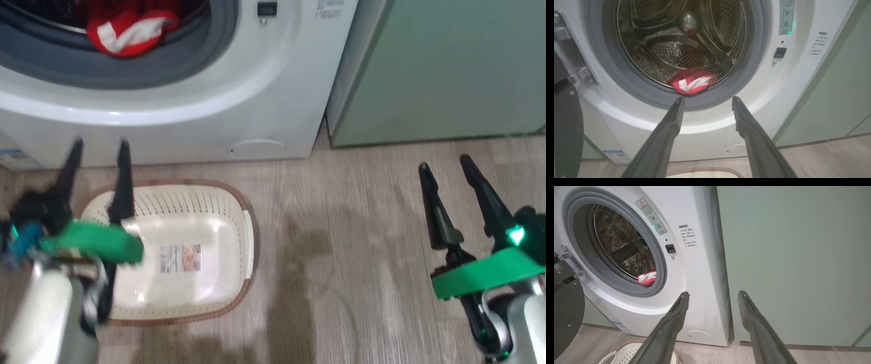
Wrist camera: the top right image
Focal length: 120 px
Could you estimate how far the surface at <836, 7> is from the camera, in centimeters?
Approx. 19.3 cm
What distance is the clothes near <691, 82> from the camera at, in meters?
Approx. 0.346 m
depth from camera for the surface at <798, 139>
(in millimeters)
Approx. 489 mm
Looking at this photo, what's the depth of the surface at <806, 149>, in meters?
Approx. 0.595 m
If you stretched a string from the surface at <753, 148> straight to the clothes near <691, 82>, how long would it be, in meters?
Approx. 0.296 m
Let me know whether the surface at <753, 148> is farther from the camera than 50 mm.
Yep
